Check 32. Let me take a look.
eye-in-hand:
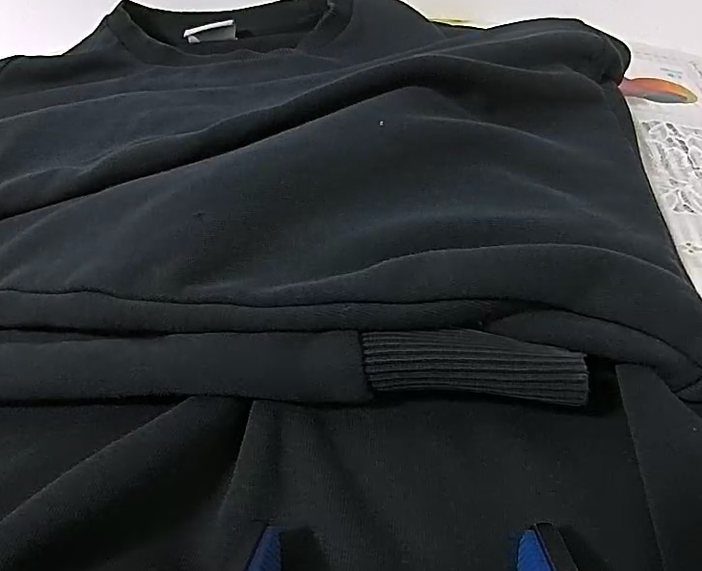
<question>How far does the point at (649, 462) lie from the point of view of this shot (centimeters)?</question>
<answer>About 11.3 cm from the camera.</answer>
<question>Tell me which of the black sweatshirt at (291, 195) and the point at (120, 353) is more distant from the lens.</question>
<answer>The farther one is the black sweatshirt at (291, 195).</answer>
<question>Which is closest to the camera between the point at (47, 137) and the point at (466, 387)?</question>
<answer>Looks like the point at (466, 387).</answer>
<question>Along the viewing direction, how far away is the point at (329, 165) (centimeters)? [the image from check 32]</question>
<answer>The depth is 17.8 cm.</answer>
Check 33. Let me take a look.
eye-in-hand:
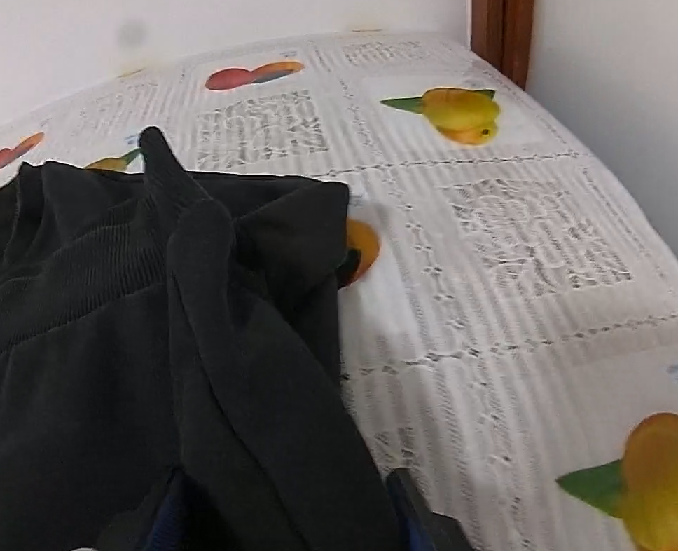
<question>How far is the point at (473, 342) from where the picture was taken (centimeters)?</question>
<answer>Looks like 15.1 cm.</answer>
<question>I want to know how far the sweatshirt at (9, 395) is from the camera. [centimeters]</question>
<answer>Approximately 12.8 cm.</answer>
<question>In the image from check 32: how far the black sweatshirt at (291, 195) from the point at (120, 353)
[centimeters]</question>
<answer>Looks like 6.6 cm.</answer>
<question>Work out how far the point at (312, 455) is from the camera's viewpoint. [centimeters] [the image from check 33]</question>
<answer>It's roughly 10.2 cm from the lens.</answer>
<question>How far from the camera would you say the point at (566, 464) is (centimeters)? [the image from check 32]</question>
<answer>That's 12.2 cm.</answer>
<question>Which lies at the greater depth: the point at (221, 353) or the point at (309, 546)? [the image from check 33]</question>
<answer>I think the point at (221, 353).</answer>
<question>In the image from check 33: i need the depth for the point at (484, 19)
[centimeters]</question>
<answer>39.7 cm or so.</answer>
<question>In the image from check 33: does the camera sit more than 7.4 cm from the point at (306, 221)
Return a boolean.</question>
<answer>True</answer>
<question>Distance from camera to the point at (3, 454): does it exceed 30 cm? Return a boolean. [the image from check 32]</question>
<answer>False</answer>
